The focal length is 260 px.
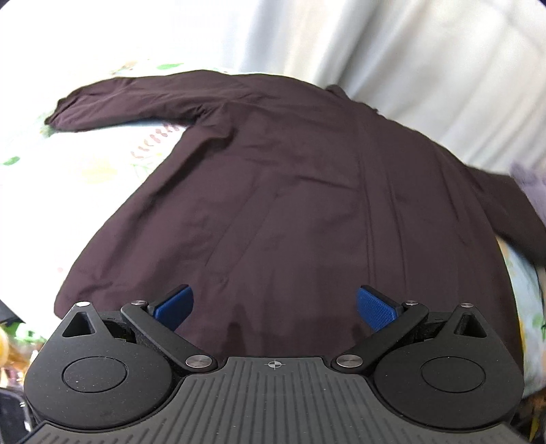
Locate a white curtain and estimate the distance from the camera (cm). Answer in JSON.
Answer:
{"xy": [341, 41], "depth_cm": 50.9}

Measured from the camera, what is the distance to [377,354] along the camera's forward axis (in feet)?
0.202

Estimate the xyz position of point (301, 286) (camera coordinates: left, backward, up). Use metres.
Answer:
(-0.025, -0.243, -0.062)

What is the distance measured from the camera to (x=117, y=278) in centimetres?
19.2

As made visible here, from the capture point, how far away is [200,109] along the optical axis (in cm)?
35.8

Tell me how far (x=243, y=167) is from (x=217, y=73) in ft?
1.000

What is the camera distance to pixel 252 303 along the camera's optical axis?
0.221m

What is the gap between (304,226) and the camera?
0.953ft

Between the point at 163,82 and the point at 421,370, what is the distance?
58.2 cm

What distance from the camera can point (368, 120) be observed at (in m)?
0.509

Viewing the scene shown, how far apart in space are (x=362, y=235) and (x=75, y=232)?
34.9cm

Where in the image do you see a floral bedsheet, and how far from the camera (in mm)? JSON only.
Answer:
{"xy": [85, 170], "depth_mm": 273}

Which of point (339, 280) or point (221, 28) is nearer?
point (339, 280)

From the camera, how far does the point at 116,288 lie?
18.4cm

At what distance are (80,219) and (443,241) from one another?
51.3 centimetres

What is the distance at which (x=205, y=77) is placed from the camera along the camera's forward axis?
45.6cm

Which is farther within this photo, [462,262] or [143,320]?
[462,262]

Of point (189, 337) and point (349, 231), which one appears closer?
point (189, 337)

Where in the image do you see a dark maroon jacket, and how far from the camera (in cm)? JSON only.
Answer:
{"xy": [290, 191], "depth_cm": 31.9}

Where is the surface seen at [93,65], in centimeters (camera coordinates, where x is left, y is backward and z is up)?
(57.2, -50.1, 49.4)
